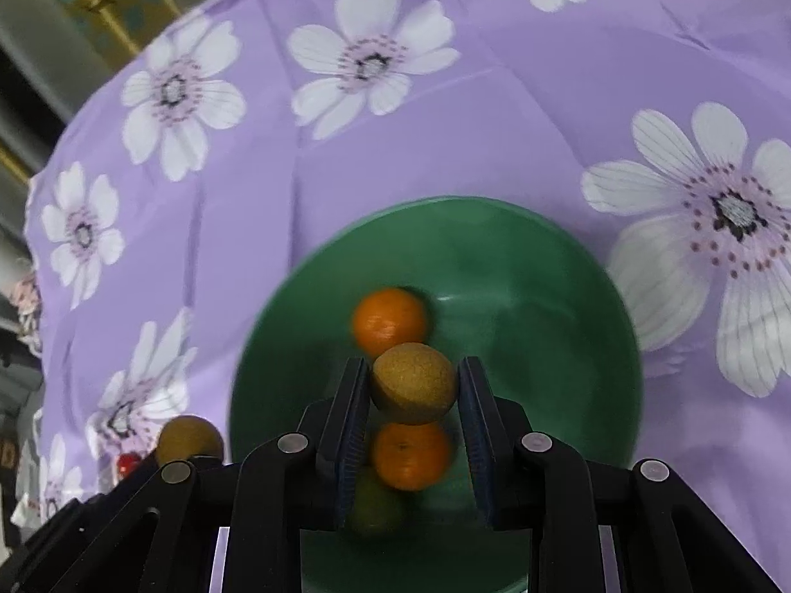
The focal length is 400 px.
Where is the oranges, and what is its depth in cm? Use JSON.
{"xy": [389, 320], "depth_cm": 22.8}
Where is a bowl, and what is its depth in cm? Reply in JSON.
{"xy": [513, 263], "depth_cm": 20.9}
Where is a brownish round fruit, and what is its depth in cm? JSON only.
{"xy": [414, 385], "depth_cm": 11.1}
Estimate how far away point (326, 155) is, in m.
0.401
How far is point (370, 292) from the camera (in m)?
0.245
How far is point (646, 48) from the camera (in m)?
0.340
